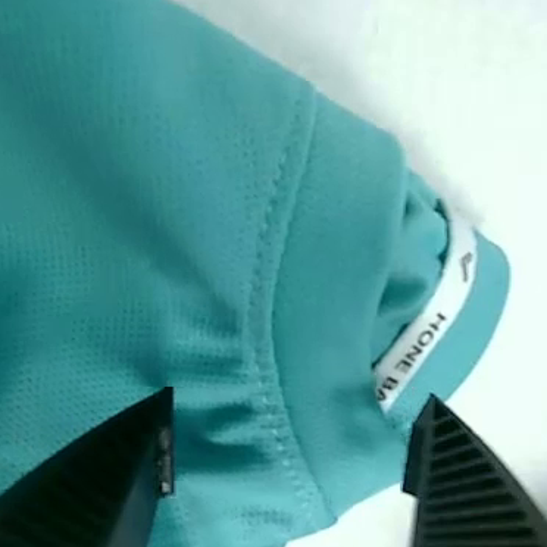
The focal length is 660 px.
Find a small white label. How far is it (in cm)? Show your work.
Position in the image: (419, 338)
Opposite edges: (388, 411), (467, 223)
Apparent span = √((467 − 388)² + (411 − 223)²) = 204 px
Physical span ≈ 4.4 cm
Depth = focal length × physical span / apparent span = 660 × 4.4 / 204 = 14.2 cm
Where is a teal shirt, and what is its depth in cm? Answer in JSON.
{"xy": [37, 202], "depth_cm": 13.4}
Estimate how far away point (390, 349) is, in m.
0.148
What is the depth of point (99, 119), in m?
0.130
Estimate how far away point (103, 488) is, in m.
0.100
